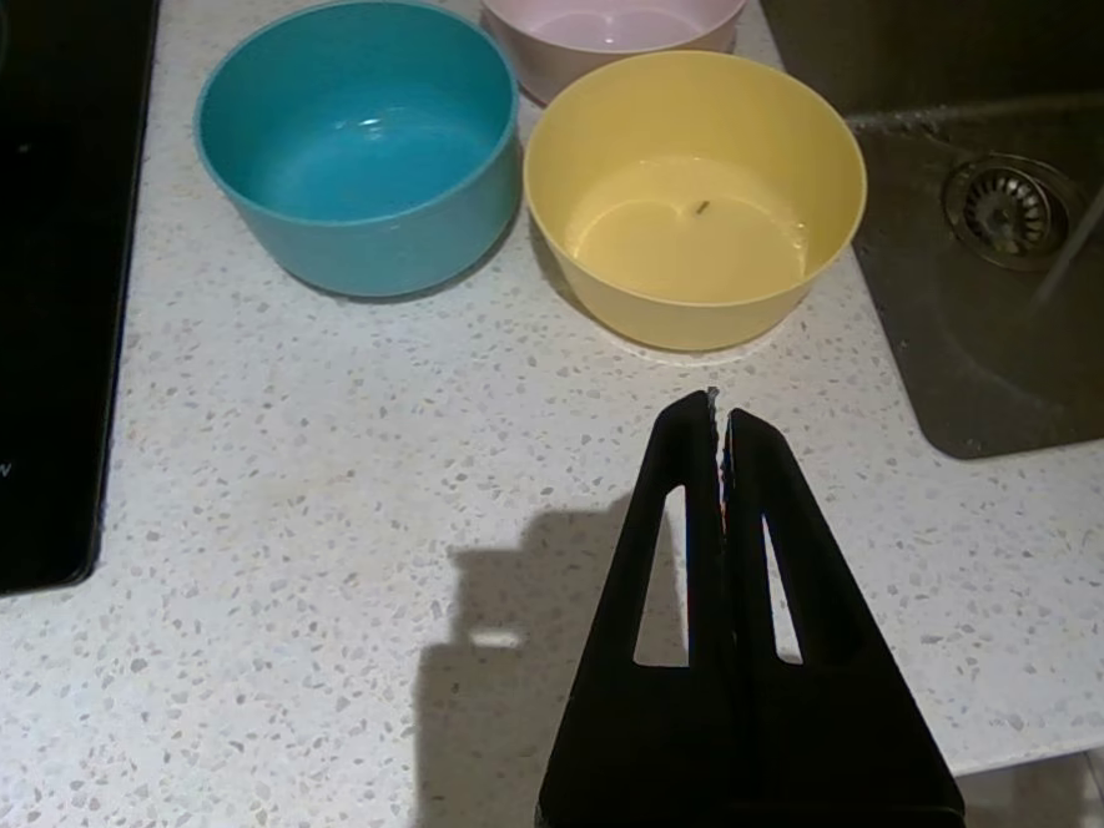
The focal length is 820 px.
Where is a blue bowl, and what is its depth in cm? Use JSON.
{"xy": [361, 101], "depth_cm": 33.7}
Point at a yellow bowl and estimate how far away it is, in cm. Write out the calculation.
Position in the image: (694, 160)
Edges: (586, 307), (783, 73)
Size in the image = √((783 − 586)² + (307 − 73)²) = 306 px
Physical size ≈ 11.9 cm
Depth = focal length × physical size / size in the image = 820 × 11.9 / 306 = 31.9 cm
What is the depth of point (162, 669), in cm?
25.8
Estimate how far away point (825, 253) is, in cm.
30.3
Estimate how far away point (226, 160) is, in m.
0.297
